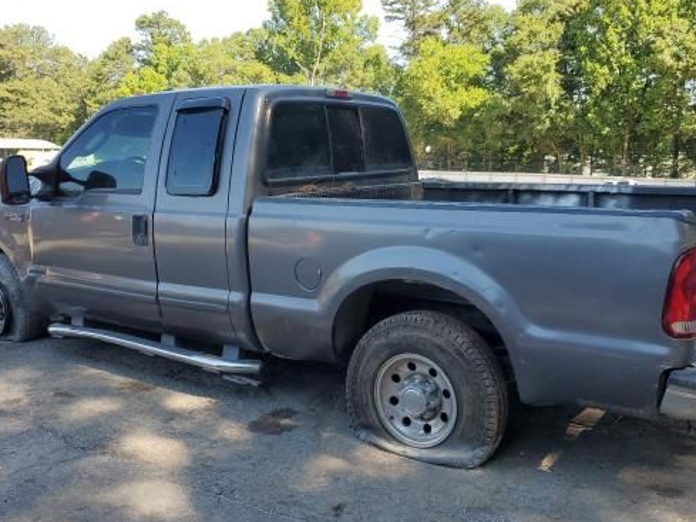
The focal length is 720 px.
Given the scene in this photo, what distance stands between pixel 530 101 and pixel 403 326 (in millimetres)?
43837

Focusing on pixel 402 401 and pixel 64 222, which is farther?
pixel 64 222

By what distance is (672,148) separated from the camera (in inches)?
1758

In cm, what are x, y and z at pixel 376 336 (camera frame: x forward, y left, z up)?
(391, -16, -41)

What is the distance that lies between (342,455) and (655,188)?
272 cm

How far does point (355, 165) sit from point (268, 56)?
67.1 m

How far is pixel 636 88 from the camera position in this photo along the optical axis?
41.9 m

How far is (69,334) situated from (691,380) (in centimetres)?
429

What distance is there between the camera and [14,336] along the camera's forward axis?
6.11m

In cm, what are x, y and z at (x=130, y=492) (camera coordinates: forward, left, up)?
(356, 108, -115)

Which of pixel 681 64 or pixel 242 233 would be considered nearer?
pixel 242 233

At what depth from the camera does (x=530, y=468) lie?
147 inches

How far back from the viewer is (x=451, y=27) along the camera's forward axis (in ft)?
217

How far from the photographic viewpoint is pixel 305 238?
13.1 ft

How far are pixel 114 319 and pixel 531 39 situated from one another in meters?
46.7

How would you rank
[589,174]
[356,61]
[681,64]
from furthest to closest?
[356,61]
[589,174]
[681,64]

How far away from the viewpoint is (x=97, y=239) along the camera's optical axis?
5.03 metres

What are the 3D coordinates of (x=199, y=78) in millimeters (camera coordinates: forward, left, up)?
(72948, 14860, 18302)

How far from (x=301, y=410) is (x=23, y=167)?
2.68m

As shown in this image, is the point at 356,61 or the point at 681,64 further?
the point at 356,61

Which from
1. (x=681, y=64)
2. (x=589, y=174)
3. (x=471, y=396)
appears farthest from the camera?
(x=589, y=174)

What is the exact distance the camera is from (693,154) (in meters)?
45.8

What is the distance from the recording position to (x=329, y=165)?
490 cm
